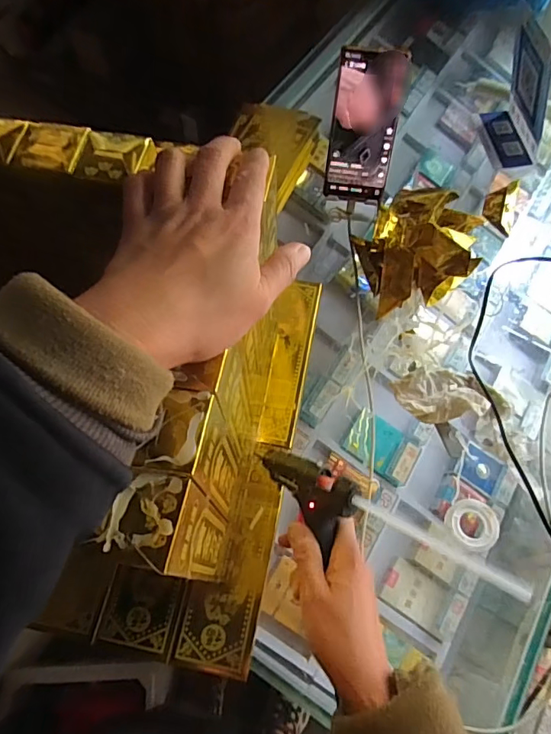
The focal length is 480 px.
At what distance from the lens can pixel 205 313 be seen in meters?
0.229

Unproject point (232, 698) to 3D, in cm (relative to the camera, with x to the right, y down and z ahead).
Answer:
(-9.5, 73.1, 106.9)

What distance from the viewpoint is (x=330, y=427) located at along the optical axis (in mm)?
644

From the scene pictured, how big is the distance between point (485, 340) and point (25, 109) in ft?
4.620

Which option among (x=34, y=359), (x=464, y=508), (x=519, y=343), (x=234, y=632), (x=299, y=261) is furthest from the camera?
(x=519, y=343)

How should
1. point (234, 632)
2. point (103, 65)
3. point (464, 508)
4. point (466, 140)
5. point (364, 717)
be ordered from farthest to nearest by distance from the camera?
point (103, 65), point (466, 140), point (464, 508), point (234, 632), point (364, 717)

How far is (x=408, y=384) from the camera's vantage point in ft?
1.713

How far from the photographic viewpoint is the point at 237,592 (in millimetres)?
418

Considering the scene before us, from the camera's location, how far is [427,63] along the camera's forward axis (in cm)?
82.9

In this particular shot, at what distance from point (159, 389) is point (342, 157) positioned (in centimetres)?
47.6

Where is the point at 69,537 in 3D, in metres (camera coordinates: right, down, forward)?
(-0.078, 0.065, 0.184)

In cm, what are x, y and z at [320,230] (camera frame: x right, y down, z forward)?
(6.6, -20.3, 71.8)

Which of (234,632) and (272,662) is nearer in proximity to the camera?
(234,632)

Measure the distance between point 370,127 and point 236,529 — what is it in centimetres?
46.3

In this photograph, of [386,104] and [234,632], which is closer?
[234,632]

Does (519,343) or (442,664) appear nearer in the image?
(442,664)

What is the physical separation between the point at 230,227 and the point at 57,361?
12.0cm

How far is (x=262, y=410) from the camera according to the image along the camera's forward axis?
19.37 inches

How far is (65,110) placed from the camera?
1327 millimetres

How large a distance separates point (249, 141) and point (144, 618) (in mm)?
577

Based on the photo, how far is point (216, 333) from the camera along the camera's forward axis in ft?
0.777

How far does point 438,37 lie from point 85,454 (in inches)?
38.99

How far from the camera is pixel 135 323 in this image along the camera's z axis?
0.685 ft
